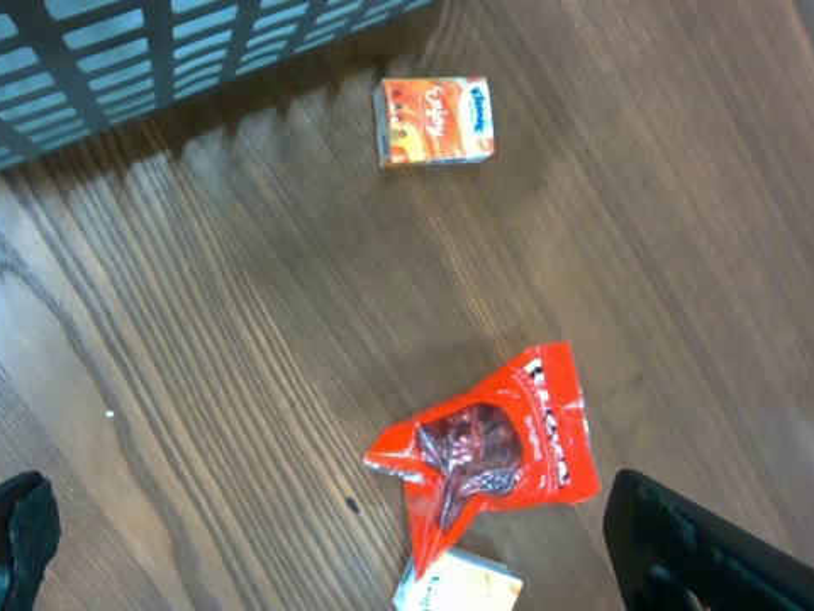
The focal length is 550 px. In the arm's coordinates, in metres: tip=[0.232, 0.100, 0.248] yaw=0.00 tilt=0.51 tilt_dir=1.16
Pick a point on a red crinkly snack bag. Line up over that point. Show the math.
Red crinkly snack bag: at (490, 452)
Where the gripper would land: (235, 363)
Error right in the picture ≈ 0.156 m
Error up in the picture ≈ -0.053 m
Picture right, in the arm's axes = (cos(yaw), sin(yaw)) = (cos(0.00), sin(0.00)) = (1.000, 0.000)
Picture up, in the arm's axes = (-sin(yaw), cos(yaw)) = (0.000, 1.000)
Move = error right * picture right + error up * picture up = 0.156 * (1.000, 0.000) + (-0.053) * (0.000, 1.000) = (0.156, -0.053) m
Goal = tip + move = (0.232, 0.100) + (0.156, -0.053) = (0.388, 0.047) m
Distance to move = sqrt(0.156^2 + (-0.053)^2) = 0.165 m
Lined up before moving (within 0.02 m)? 0.165 >= 0.02, so no
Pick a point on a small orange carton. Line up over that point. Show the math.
Small orange carton: at (434, 111)
Where the gripper would land: (235, 363)
Error right in the picture ≈ 0.122 m
Error up in the picture ≈ 0.163 m
Picture right, in the arm's axes = (cos(yaw), sin(yaw)) = (cos(0.00), sin(0.00)) = (1.000, 0.000)
Picture up, in the arm's axes = (-sin(yaw), cos(yaw)) = (0.000, 1.000)
Move = error right * picture right + error up * picture up = 0.122 * (1.000, 0.000) + 0.163 * (0.000, 1.000) = (0.122, 0.163) m
Goal = tip + move = (0.232, 0.100) + (0.122, 0.163) = (0.354, 0.263) m
Distance to move = sqrt(0.122^2 + 0.163^2) = 0.204 m
Lined up before moving (within 0.02 m)? 0.204 >= 0.02, so no
